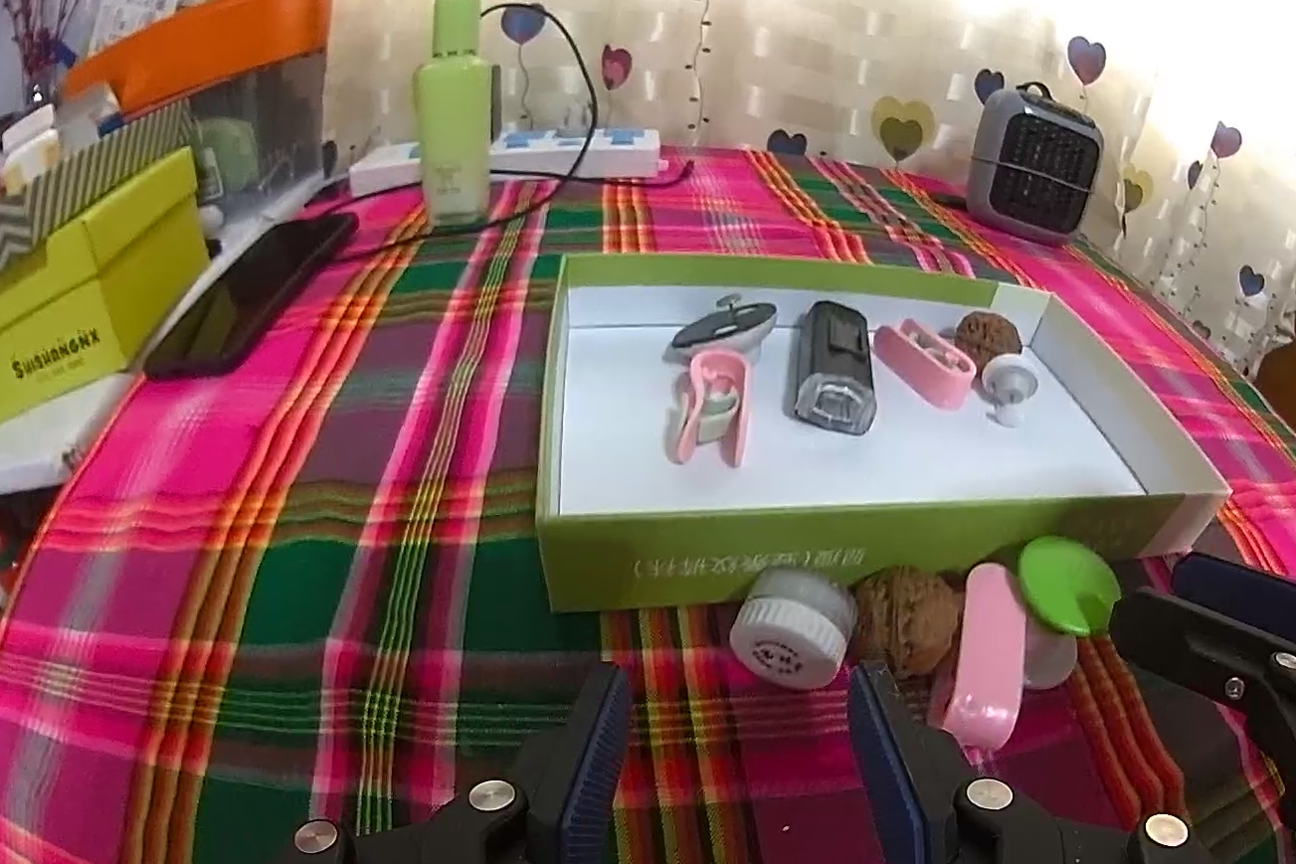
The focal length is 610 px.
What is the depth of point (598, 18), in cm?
42.1
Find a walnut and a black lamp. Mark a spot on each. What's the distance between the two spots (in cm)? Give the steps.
Walnut: at (905, 628), depth ≈ 14.1 cm
Black lamp: at (833, 378), depth ≈ 20.5 cm
Gap across the image ≈ 7.5 cm
Depth gap = 20.5 - 14.1 = 6.4 cm
Distance = sqrt(gap across the image^2 + depth gap^2) = sqrt(7.5^2 + 6.4^2) = 9.9 cm
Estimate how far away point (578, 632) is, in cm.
15.2
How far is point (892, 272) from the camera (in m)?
0.25
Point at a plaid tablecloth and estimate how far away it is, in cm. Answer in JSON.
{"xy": [341, 602], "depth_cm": 14.5}
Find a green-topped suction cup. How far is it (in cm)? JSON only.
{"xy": [1067, 602], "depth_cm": 14.1}
